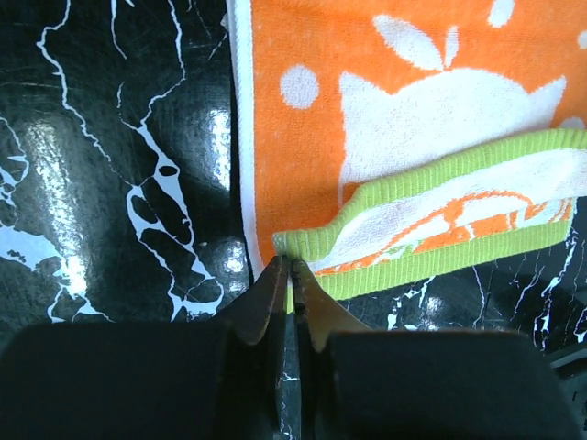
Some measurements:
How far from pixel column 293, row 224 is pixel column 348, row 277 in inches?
roughly 1.9in
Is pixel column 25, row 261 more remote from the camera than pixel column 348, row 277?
no
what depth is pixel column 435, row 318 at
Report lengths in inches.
roughly 9.7in
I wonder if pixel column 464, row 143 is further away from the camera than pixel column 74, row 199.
yes
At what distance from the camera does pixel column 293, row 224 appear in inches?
roughly 6.9in
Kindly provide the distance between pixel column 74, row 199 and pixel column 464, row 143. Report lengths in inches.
roughly 7.7in
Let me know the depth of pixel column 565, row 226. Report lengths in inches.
roughly 10.3in
